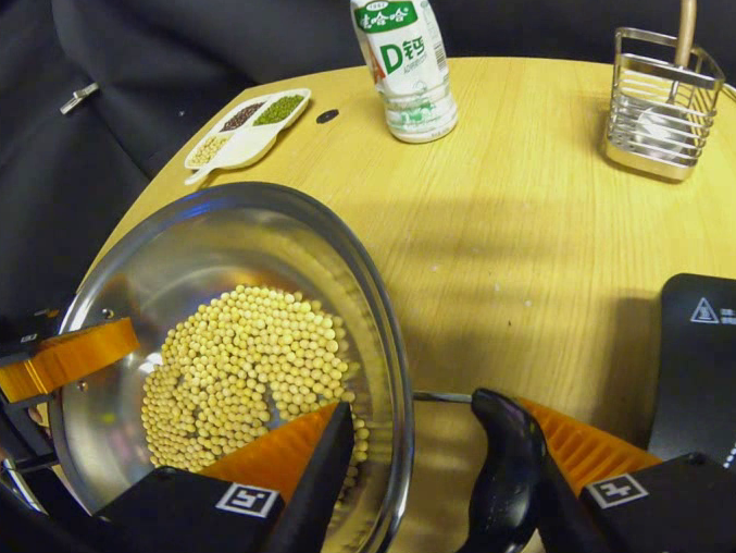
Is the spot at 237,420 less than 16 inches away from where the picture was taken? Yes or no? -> Yes.
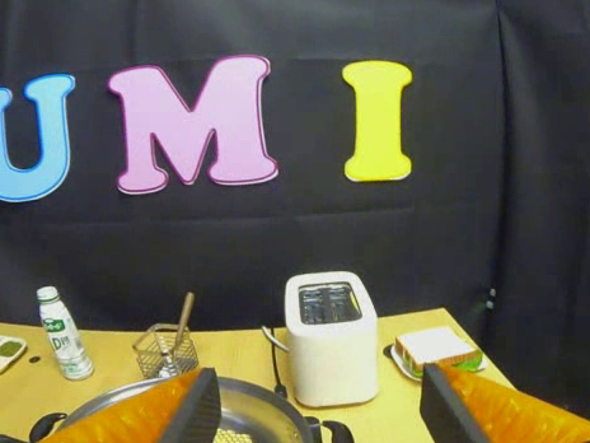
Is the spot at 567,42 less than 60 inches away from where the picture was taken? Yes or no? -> Yes.
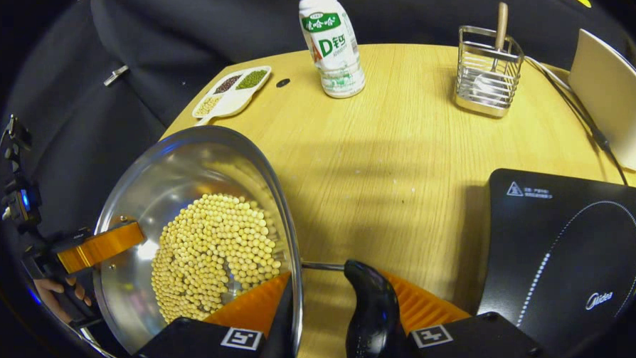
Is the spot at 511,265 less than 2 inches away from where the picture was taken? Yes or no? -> No.
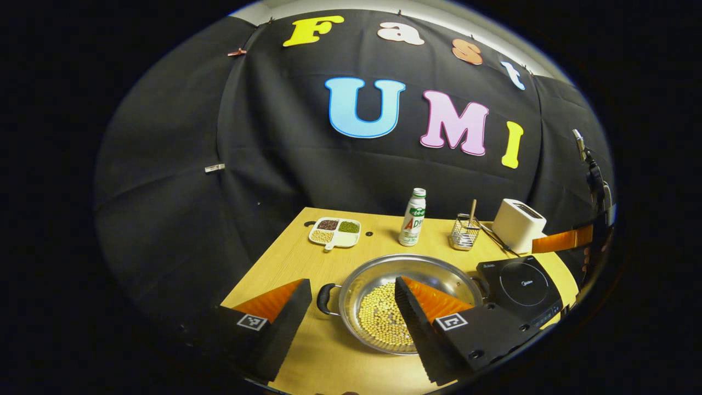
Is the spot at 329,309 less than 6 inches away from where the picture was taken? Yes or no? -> No.
